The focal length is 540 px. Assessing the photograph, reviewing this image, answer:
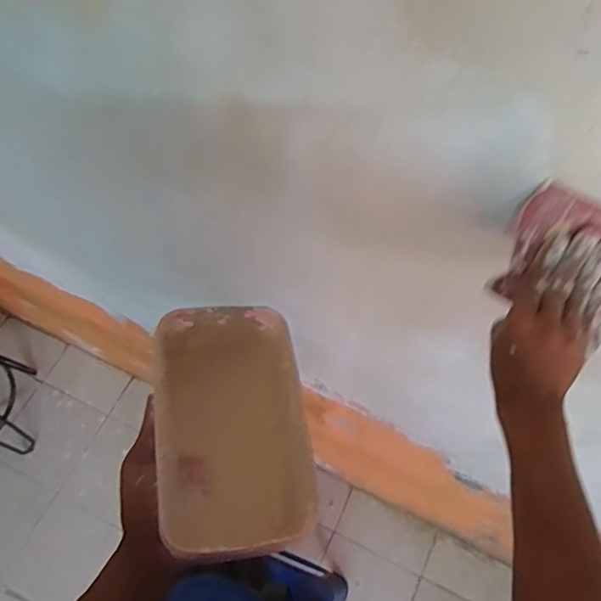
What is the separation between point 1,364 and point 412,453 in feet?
4.67

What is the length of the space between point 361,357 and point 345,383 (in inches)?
4.92

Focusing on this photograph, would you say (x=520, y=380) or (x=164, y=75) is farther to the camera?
(x=164, y=75)

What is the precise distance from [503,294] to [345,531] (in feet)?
4.97

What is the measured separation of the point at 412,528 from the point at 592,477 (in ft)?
3.13

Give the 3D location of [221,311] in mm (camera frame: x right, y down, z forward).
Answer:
(-66, 9, 449)

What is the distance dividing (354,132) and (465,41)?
0.436 ft

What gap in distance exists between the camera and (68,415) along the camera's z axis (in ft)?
6.41

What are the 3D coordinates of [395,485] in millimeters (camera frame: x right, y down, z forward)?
(307, 597, 1750)

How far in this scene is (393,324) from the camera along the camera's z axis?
798 millimetres

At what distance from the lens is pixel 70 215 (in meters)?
1.50

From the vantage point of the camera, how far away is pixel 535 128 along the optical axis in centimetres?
39.0

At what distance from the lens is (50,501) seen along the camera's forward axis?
1822 mm

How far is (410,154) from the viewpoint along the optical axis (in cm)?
47.1

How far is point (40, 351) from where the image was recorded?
2.02m

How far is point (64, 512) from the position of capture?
181.3cm

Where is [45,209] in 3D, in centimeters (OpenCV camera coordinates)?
(-68.3, -24.4, 145.6)

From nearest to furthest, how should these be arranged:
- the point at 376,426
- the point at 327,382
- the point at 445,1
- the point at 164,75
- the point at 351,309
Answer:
1. the point at 445,1
2. the point at 351,309
3. the point at 327,382
4. the point at 164,75
5. the point at 376,426

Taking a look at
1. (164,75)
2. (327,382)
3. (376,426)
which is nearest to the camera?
(327,382)

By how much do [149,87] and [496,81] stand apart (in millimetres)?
1086

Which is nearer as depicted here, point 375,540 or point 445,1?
point 445,1

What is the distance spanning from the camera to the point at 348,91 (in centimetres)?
43.6

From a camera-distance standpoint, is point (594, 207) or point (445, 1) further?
point (594, 207)
